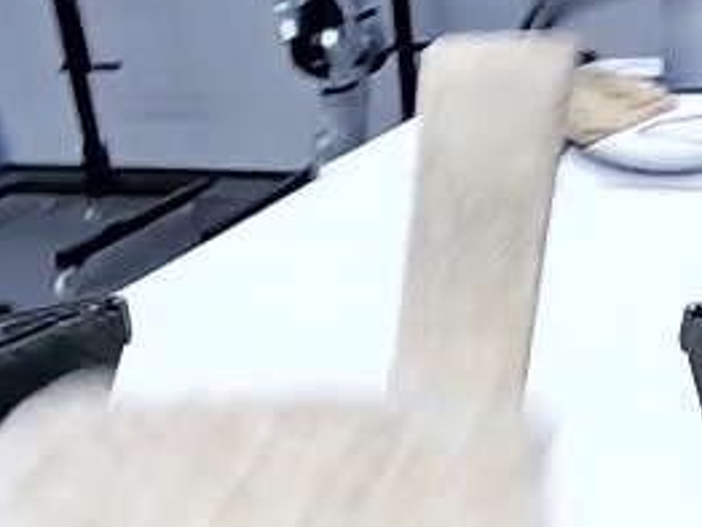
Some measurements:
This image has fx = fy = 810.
Query: Is pixel (464,496) less than 0.02 meters away from where the picture was taken? (Y/N)
Result: N
Query: Which has the larger depth value, pixel (65,306) or pixel (470,498)? Tell me briefly.
Result: Looking at pixel (65,306) and pixel (470,498), the one further back is pixel (65,306).
Query: How far is pixel (62,514) located from pixel (65,306) in meters? Tell me briefly.
Result: The actual distance between pixel (62,514) and pixel (65,306) is close to 0.032 meters.
